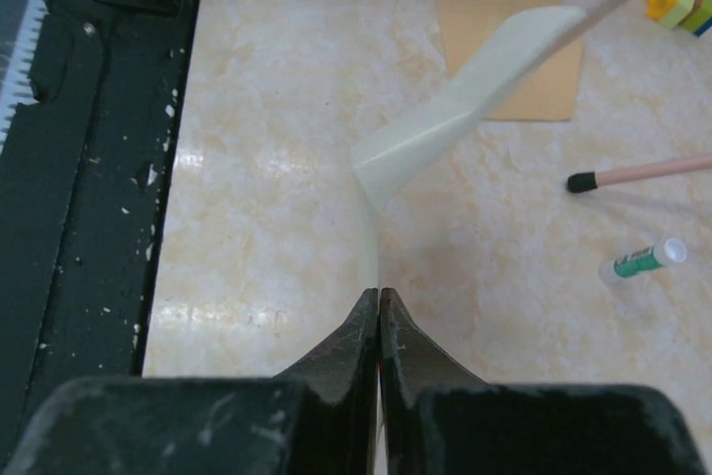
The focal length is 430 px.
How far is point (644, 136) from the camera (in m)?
0.469
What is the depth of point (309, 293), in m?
0.346
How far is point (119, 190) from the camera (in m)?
0.338
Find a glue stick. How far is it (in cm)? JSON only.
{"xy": [664, 254], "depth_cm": 33.2}
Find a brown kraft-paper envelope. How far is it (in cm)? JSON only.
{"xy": [541, 101], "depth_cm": 45.0}
